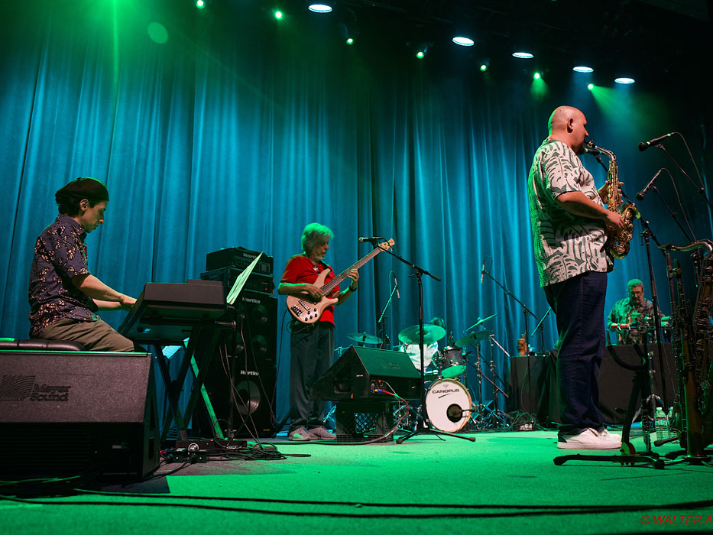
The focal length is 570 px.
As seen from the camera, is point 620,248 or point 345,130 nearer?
point 620,248

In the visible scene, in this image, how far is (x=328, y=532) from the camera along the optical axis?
43.5 inches

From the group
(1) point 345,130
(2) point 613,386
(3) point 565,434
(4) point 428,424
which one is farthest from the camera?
(1) point 345,130

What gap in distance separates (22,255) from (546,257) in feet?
15.4

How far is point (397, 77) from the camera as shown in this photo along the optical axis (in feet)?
25.0

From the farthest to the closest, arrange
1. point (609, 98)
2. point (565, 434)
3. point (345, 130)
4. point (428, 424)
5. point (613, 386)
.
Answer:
point (609, 98)
point (345, 130)
point (613, 386)
point (428, 424)
point (565, 434)

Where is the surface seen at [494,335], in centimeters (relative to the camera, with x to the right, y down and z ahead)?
(177, 86, 726)

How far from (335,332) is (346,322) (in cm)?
16

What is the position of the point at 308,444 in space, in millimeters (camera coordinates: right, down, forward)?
(-326, 1205, 3912)

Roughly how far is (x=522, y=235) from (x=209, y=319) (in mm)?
6228

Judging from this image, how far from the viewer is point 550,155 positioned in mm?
2937

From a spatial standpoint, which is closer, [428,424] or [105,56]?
[428,424]

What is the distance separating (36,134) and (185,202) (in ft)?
4.91

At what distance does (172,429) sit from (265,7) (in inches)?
191

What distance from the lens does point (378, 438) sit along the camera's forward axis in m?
4.01

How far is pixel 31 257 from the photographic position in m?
5.35

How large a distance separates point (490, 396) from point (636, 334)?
1.84m

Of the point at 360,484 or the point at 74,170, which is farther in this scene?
the point at 74,170

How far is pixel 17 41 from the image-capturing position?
574 cm

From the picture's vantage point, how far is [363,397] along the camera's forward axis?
393 centimetres

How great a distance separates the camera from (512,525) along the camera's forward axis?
1144mm

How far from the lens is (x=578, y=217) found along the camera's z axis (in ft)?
9.53

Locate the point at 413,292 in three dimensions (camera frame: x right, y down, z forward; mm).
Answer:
(712, 308, 7076)
